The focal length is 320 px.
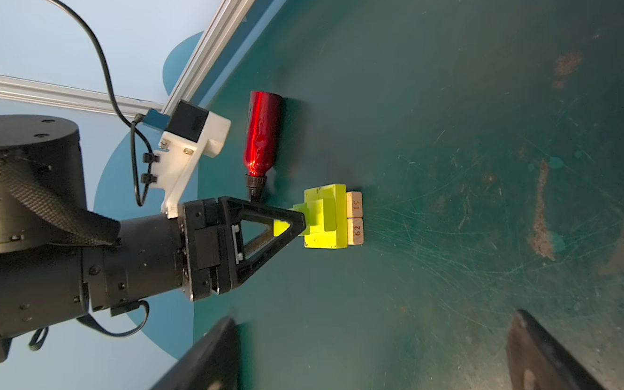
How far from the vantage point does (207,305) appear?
0.749 m

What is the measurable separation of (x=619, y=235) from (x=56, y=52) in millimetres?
878

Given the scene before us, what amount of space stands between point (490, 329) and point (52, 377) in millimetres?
833

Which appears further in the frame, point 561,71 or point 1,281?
point 1,281

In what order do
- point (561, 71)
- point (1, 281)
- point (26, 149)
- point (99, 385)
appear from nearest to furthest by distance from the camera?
point (561, 71)
point (26, 149)
point (1, 281)
point (99, 385)

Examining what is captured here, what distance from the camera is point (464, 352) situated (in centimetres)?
23.3

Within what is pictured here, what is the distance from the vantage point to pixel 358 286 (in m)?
0.335

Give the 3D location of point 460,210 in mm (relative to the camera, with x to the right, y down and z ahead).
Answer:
(116, 11, 234)

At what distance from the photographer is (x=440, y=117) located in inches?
9.78

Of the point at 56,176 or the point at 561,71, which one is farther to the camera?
the point at 56,176

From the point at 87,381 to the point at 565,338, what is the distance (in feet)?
2.835

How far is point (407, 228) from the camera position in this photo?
0.279 meters

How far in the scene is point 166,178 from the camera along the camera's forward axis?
281 mm

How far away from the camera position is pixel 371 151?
1.052 ft

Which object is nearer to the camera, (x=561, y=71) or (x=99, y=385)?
(x=561, y=71)

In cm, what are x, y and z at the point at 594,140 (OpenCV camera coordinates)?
(16.4, -2.9, 15.8)

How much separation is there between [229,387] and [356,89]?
11.76 inches

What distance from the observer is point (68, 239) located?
0.226 metres

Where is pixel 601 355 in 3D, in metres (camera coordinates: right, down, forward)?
(0.159, 0.083, 0.162)

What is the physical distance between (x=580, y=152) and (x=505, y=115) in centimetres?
5.3

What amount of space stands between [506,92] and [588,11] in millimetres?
64

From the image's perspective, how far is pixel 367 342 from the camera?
322 millimetres

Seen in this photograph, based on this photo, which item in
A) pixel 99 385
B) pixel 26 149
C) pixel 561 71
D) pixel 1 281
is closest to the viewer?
pixel 561 71
